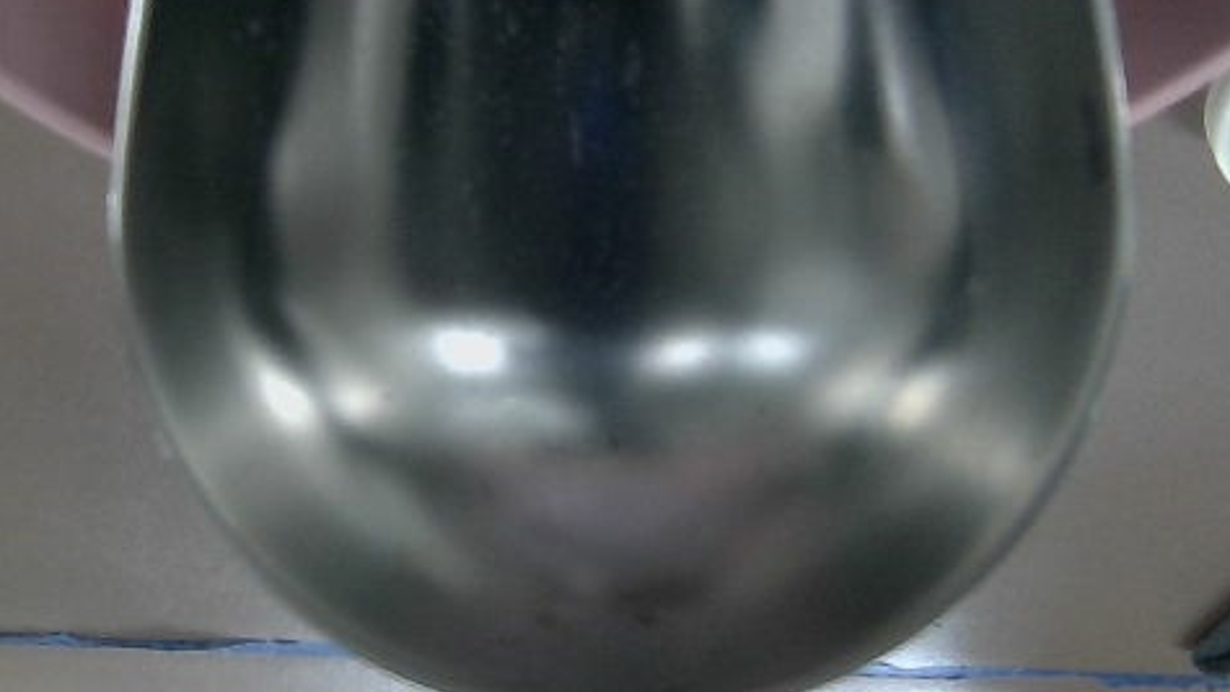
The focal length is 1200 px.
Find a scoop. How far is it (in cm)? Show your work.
Location: (617, 198)
Endpoints: (115, 189), (1119, 189)
Span in pixels = 1119 − 115 = 1004 px
Physical span ≈ 9.3 cm
Distance from the camera = focal length × physical span / span in pixels = 1200 × 9.3 / 1004 = 11.1 cm
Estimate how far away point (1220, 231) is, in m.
0.29
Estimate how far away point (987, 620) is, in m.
0.42
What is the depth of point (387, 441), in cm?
10.7
